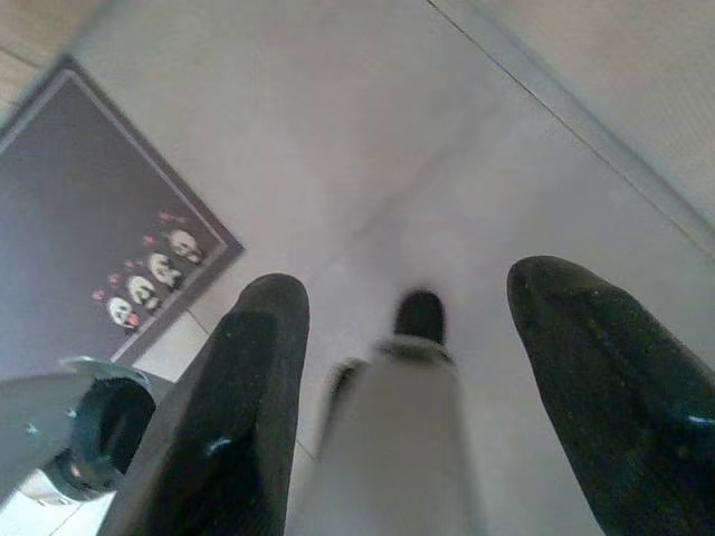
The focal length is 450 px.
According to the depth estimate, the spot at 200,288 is 68.2 cm from the camera.
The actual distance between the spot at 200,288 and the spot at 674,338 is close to 68.1 cm.
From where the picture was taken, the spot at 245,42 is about 65.8 cm away.
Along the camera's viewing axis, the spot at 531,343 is 9.0 cm out.
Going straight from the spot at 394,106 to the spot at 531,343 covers 58.7 cm.
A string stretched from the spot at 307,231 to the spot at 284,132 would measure 14.9 cm.
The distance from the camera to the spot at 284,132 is 65.2 cm.
